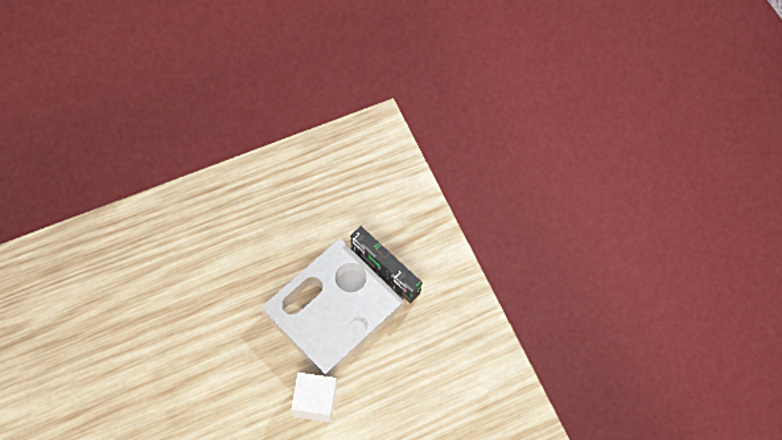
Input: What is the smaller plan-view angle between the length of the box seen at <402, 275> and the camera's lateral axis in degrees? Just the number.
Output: 44
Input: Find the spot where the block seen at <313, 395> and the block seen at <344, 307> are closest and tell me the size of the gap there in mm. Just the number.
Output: 6
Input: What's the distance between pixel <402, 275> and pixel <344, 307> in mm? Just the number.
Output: 84
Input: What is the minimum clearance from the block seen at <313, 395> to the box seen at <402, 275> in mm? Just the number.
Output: 145
